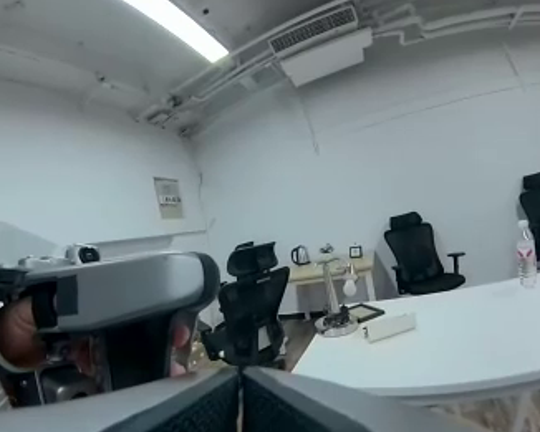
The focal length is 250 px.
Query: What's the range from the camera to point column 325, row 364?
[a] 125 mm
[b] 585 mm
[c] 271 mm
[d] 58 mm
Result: b
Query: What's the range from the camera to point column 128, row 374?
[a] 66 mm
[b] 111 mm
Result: b
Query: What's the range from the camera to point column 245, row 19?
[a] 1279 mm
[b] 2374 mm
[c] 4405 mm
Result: b
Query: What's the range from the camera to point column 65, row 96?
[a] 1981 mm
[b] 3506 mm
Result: a
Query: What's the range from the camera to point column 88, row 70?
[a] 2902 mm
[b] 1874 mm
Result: b
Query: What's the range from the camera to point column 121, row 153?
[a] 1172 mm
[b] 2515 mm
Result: b
